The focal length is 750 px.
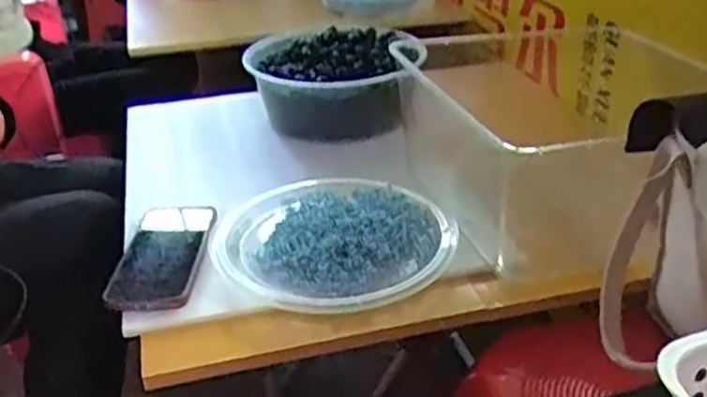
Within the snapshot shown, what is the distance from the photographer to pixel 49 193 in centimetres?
91.5

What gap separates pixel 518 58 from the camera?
1.202 metres

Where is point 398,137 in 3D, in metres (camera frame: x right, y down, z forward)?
(0.057, -0.077, 0.944)

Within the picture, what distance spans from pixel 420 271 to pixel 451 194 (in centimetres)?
13.6

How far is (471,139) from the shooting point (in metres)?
0.924

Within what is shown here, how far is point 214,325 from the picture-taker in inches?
25.61

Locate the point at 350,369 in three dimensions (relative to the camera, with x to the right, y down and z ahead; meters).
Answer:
(-0.005, 0.285, 1.248)

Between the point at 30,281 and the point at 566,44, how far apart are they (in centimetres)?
77.9

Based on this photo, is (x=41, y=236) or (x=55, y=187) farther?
(x=55, y=187)

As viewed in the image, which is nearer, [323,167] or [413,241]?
[413,241]

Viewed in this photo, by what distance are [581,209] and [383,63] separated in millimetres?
311

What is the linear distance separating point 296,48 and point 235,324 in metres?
0.489

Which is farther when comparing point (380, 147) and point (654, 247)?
point (380, 147)

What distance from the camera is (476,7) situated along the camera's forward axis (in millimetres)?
1373

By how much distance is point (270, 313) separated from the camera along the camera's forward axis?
65.0cm

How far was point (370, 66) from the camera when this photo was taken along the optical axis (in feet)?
3.191

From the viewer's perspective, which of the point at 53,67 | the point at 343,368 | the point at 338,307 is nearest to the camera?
the point at 338,307

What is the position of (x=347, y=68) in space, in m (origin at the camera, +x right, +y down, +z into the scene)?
(-0.008, -0.169, 0.977)

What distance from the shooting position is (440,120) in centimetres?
91.0

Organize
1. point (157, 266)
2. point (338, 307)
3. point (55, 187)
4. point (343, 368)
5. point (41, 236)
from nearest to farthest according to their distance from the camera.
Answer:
point (338, 307) → point (157, 266) → point (41, 236) → point (55, 187) → point (343, 368)

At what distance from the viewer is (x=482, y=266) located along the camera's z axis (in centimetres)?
69.5

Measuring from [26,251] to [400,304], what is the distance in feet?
1.373

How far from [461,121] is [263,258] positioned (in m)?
0.328
